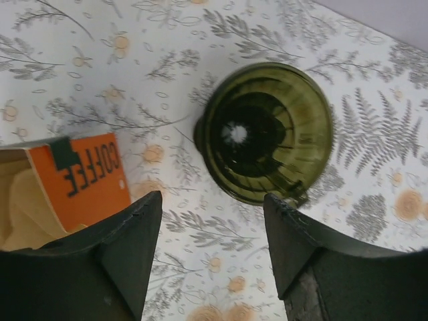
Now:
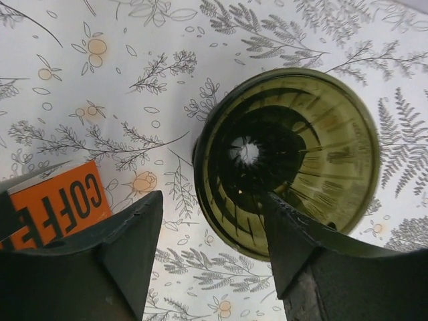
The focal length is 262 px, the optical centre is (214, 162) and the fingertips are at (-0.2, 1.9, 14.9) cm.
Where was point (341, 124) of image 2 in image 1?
[308, 109]
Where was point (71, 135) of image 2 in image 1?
[96, 112]
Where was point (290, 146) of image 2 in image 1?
[270, 126]
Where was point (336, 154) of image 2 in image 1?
[304, 132]
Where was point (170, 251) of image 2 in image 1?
[172, 212]
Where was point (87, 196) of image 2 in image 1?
[106, 161]
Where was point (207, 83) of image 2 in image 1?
[207, 76]
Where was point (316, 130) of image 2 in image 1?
[290, 113]
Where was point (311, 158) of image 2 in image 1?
[287, 136]
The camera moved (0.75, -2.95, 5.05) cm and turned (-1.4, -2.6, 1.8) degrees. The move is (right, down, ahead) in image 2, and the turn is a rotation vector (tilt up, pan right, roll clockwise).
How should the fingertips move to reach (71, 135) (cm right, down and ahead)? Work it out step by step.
Match in image 1: (96, 112)
Lens distortion: small
Corrected for the turn = (96, 112) rotated by (1.4, 2.6, -1.8) degrees = (108, 110)
Shift in x = 108 − 71 = 37 px
Pixels from centre = 108 − 214 = -106 px
Depth = (focal length × move right − pixels from centre × move ahead) / shift = (262 × 0.75 − (-106) × 5.05) / 37 = (196.5 − (-535.3)) / 37 = 731.8 / 37 = 19.8 cm
Right of the camera ≈ -11.0 cm
Down from the camera ≈ -2.1 cm
Offset = (right, down, depth) − fingertips = (-11.0, -2.1, 19.8) − (-0.2, 1.9, 14.9) = (-10.8, -4.0, 4.9) cm
Would closing now pinch that exact spot? no
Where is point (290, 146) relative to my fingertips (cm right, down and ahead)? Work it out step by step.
Match in image 1: (270, 126)
Lens distortion: small
Corrected for the turn = (270, 126) rotated by (1.4, 2.6, -1.8) degrees = (282, 117)
Shift in y = 117 − 146 = -29 px
Pixels from centre = 117 − 162 = -45 px
Depth = (focal length × move down − pixels from centre × move ahead) / shift = (262 × (-2.95) − (-45) × 5.05) / (-29) = (-772.9 − (-227.25)) / (-29) = -545.65 / (-29) = 18.8 cm
Right of the camera = (x − centre x) × depth / focal length = (290 − 214) × 18.8 / 262 = 5.5 cm
Down from the camera = (y − centre y) × depth / focal length = (146 − 162) × 18.8 / 262 = -1.1 cm
Offset = (right, down, depth) − fingertips = (5.5, -1.1, 18.8) − (-0.2, 1.9, 14.9) = (5.7, -3.0, 3.9) cm
Would closing now pinch that exact spot? no
